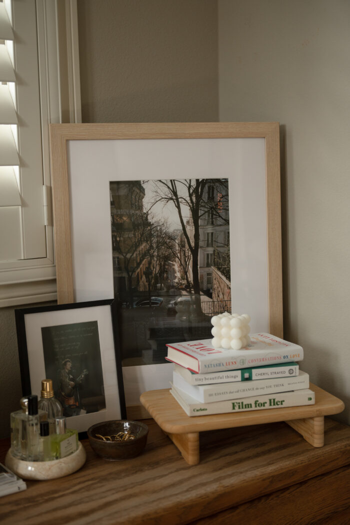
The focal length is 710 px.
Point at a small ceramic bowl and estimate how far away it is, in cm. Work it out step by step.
Position in the image: (118, 445)
Edge pixels: (89, 440), (146, 437)
Apparent size = √((146 - 89)² + (440 - 437)²) = 57 px
Actual size ≈ 9.0 cm
Depth = focal length · actual size / apparent size = 710 · 9.0 / 57 = 112.1 cm
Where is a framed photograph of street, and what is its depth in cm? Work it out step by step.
Position in the image: (168, 231)
Edge pixels: (149, 124), (168, 385)
Apparent size = √((168 - 149)² + (385 - 124)²) = 262 px
Actual size ≈ 47.5 cm
Depth = focal length · actual size / apparent size = 710 · 47.5 / 262 = 128.7 cm
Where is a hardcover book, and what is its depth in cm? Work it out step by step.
Position in the image: (243, 402)
Edge pixels: (179, 404), (314, 399)
Apparent size = √((314 - 179)² + (404 - 399)²) = 135 px
Actual size ≈ 21.3 cm
Depth = focal length · actual size / apparent size = 710 · 21.3 / 135 = 112.0 cm
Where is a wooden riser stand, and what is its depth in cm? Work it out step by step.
Position in the image: (197, 424)
Edge pixels: (156, 421), (343, 407)
Apparent size = √((343 - 156)² + (421 - 407)²) = 188 px
Actual size ≈ 29.6 cm
Depth = focal length · actual size / apparent size = 710 · 29.6 / 188 = 111.8 cm
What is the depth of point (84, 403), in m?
1.198
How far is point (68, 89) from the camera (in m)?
1.296
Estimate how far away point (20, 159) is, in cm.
125.5
